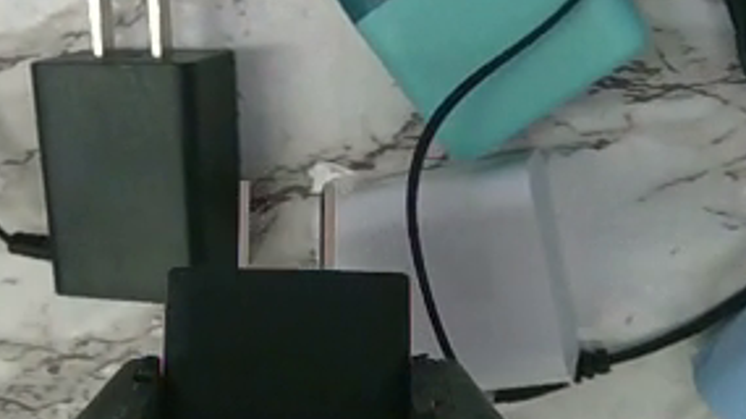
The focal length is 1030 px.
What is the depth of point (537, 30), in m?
0.171
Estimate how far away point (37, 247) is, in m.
0.222
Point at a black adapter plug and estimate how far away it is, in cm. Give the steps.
Position in the image: (140, 150)
Endpoints: (40, 145), (236, 131)
Apparent size = sqrt((236 - 40)^2 + (145 - 131)^2) = 196 px
Actual size ≈ 3.9 cm
Depth = focal length * actual size / apparent size = 1030 * 3.9 / 196 = 20.5 cm
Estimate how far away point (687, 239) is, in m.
0.201
